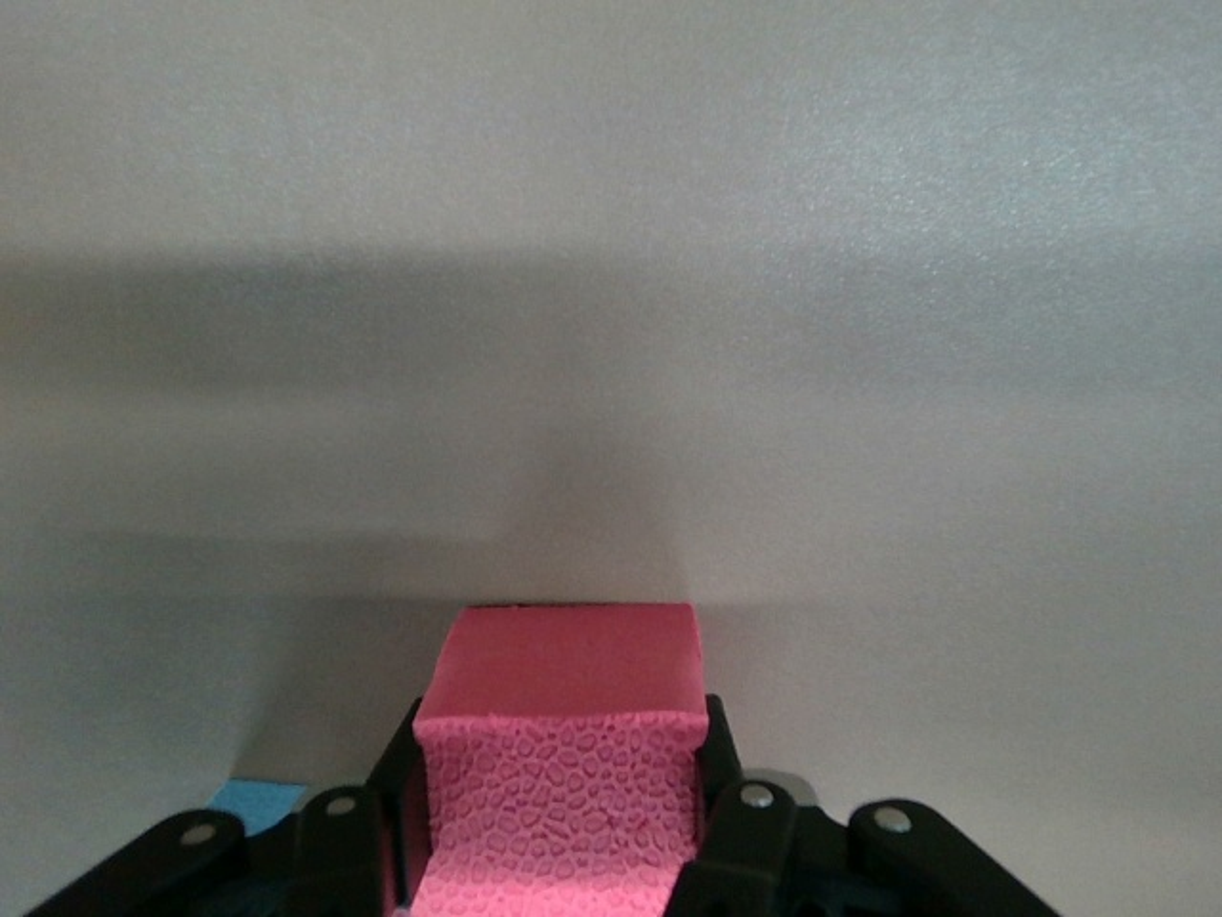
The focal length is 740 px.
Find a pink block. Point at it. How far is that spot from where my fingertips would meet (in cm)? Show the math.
Where the fingertips would meet: at (567, 730), depth ≈ 16.4 cm
Pink block: at (562, 725), depth ≈ 13.5 cm
Forward = object depth - fingertip depth = 13.5 - 16.4 = -2.9 cm
Right of the fingertips ≈ 0.1 cm
Down from the fingertips ≈ -1.2 cm
Straight-line distance = sqrt(forward^2 + right^2 + down^2) = sqrt((-2.9)^2 + 0.1^2 + (-1.2)^2) = 3.1 cm
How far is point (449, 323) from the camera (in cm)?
17.0
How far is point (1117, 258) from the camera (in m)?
0.16
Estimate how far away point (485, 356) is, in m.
0.17
